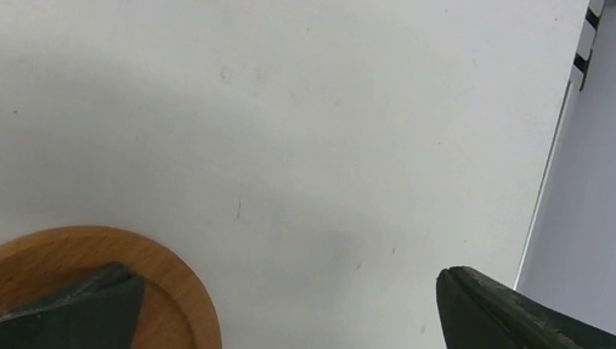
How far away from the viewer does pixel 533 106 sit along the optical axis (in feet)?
0.901

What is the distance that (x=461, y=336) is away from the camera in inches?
4.90

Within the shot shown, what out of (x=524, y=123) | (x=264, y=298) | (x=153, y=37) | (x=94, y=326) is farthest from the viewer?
(x=524, y=123)

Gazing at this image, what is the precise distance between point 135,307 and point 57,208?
34 mm

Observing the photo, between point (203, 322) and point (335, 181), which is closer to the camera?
point (203, 322)

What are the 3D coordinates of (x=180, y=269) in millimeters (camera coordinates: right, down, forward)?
(-39, 29, 159)

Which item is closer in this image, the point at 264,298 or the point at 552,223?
the point at 264,298

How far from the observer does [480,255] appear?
26.0 centimetres

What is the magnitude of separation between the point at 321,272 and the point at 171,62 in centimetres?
9.4

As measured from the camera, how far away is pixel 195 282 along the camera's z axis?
16.3cm

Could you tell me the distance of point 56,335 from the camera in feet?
0.309

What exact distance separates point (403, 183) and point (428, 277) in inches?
1.89

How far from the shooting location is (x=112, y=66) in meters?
0.147

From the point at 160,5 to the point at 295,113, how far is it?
0.057 metres

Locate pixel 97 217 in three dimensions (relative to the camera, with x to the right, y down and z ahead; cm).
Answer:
(-6.0, 1.2, 14.8)

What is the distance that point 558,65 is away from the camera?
28.4cm

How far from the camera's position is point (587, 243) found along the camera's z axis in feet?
1.036

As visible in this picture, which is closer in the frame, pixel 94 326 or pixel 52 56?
pixel 94 326

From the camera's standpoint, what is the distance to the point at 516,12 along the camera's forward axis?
25.8 centimetres

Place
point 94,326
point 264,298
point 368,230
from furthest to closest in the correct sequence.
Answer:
point 368,230
point 264,298
point 94,326

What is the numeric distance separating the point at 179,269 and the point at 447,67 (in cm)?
14.4

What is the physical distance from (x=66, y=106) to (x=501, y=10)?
7.78 inches

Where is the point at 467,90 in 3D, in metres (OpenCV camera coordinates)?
(0.071, -0.037, 0.242)
